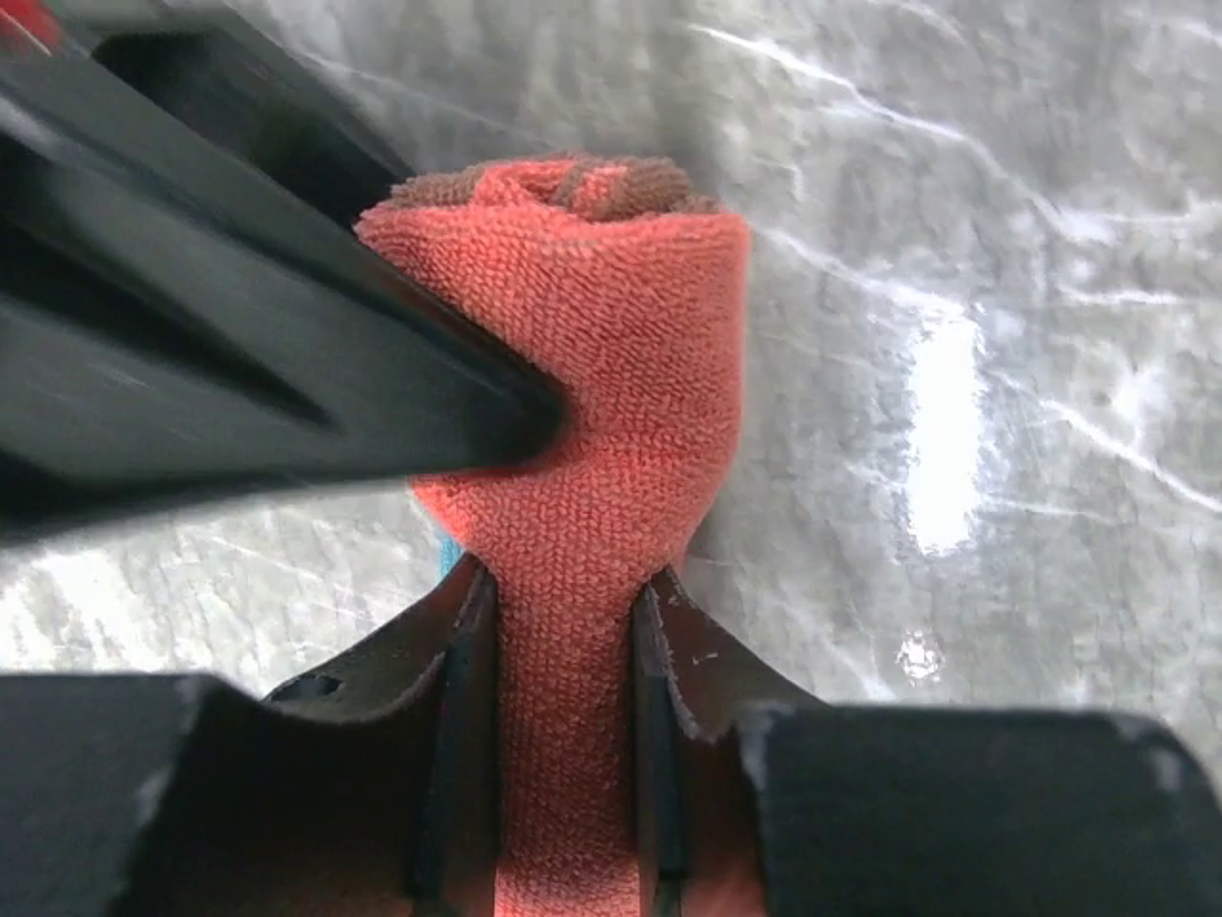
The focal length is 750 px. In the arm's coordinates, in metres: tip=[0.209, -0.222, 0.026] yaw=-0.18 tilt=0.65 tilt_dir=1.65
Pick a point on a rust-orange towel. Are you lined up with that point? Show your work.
Rust-orange towel: pixel (575, 365)
Where the gripper would land, going straight down: (578, 552)
Error right in the picture ≈ 0.007 m
Error up in the picture ≈ 0.040 m
Picture right, in the arm's axes = (cos(yaw), sin(yaw)) = (cos(-0.18), sin(-0.18)) = (0.984, -0.179)
Picture up, in the arm's axes = (-sin(yaw), cos(yaw)) = (0.179, 0.984)
Move = error right · picture right + error up · picture up = 0.007 · (0.984, -0.179) + 0.040 · (0.179, 0.984) = (0.014, 0.038) m
Target = tip + move = (0.209, -0.222) + (0.014, 0.038) = (0.223, -0.184) m
Distance to move = √(0.014² + 0.038²) = 0.040 m
Lined up (within 0.02 m)? 0.040 ≥ 0.02, so no
